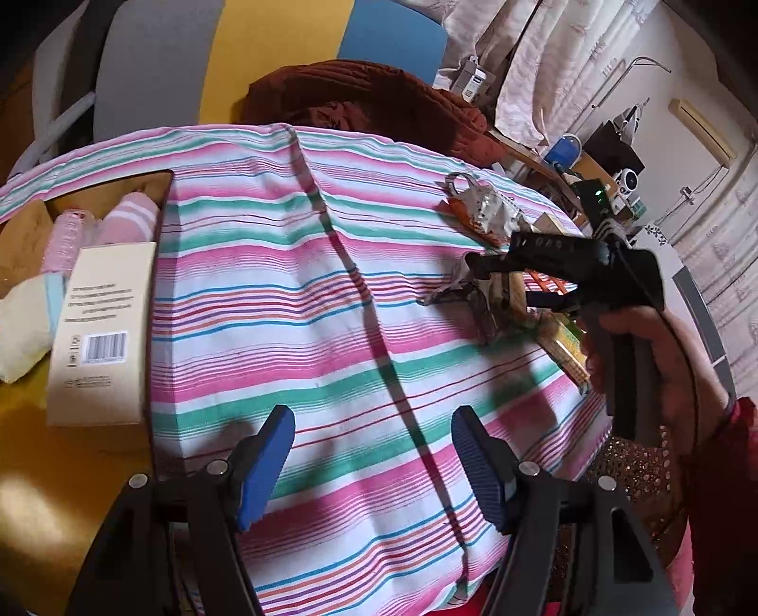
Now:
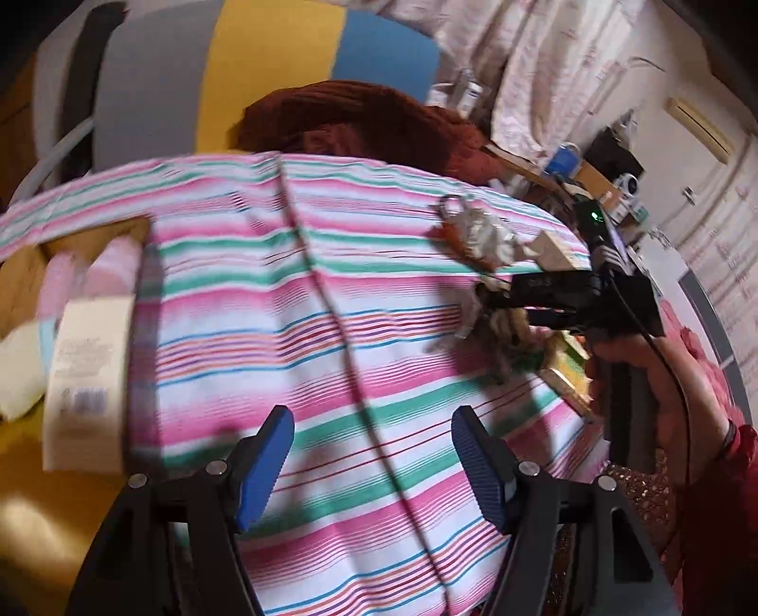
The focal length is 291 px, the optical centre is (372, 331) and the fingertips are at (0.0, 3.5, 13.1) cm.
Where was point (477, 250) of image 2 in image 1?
[485, 225]
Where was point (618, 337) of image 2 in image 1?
[621, 309]
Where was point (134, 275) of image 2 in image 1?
[151, 229]
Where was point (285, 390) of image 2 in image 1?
[306, 345]
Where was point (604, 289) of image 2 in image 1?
[610, 259]
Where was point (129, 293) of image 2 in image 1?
[148, 241]
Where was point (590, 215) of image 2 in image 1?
[594, 194]
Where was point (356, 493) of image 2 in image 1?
[378, 448]
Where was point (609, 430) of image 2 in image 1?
[613, 404]
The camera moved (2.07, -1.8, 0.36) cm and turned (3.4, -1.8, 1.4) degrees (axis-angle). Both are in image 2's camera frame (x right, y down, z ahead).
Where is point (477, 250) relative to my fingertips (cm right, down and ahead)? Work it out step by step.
In image 1: (485, 225)
Lens distortion: too large to triangulate
Depth ≈ 32.0 cm
Right of the camera ≈ 12.5 cm
Down from the camera ≈ -9.6 cm
From the fingertips = (right, down, depth) - fingertips = (12.5, -9.6, 32.0) - (0.0, 3.5, 13.1) = (12.5, -13.1, 18.9) cm
Between the fingers? no
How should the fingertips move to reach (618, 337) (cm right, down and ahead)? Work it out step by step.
In image 1: (621, 309)
Lens distortion: too large to triangulate
Depth ≈ 15.7 cm
Right of the camera ≈ 18.0 cm
Down from the camera ≈ 0.5 cm
From the fingertips = (right, down, depth) - fingertips = (18.0, 0.5, 15.7) - (0.0, 3.5, 13.1) = (18.0, -3.0, 2.6) cm
Between the fingers? no
